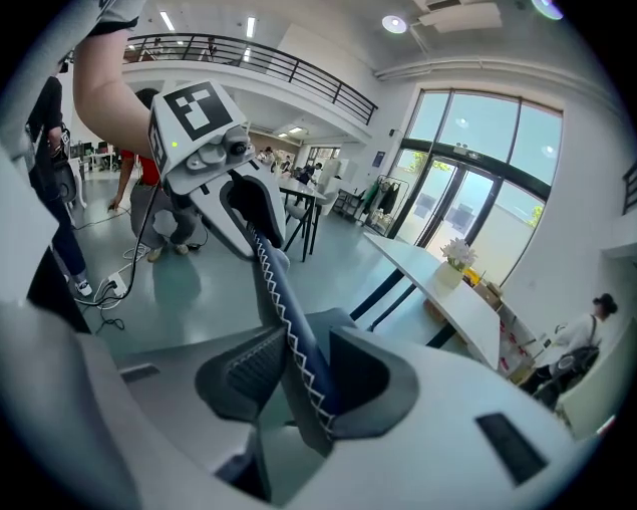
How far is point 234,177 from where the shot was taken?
0.482 feet

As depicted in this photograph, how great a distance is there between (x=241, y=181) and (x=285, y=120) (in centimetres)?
592.0

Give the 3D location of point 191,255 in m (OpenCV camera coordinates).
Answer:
(-1.215, 0.008, 1.179)

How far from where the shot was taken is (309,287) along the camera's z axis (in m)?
1.450

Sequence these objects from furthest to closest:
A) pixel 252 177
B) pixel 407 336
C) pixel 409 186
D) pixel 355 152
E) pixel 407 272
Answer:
pixel 355 152 > pixel 409 186 > pixel 407 336 > pixel 407 272 > pixel 252 177

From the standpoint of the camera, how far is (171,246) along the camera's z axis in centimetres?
113.8

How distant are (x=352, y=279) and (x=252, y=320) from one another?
1247mm

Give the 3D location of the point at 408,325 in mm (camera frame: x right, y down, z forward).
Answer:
(1027, 801, 1493)

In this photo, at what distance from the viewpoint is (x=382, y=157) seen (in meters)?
3.568

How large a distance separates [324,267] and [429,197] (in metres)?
3.089

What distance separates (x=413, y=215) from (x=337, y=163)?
9.826ft

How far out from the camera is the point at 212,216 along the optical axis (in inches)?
4.69

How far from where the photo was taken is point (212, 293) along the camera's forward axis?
991 mm

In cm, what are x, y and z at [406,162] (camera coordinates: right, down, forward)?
(234.8, -243.3, 331.4)

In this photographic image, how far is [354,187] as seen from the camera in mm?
4454

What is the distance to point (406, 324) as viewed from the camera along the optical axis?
149.9 cm

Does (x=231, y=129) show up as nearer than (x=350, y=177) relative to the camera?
Yes

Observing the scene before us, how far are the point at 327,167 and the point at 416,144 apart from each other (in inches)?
112.77

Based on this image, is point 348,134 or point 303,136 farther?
point 303,136

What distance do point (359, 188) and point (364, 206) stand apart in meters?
0.702

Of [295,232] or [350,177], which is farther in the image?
[350,177]

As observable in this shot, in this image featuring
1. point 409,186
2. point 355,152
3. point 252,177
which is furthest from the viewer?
point 355,152

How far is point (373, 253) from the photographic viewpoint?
2.863 m
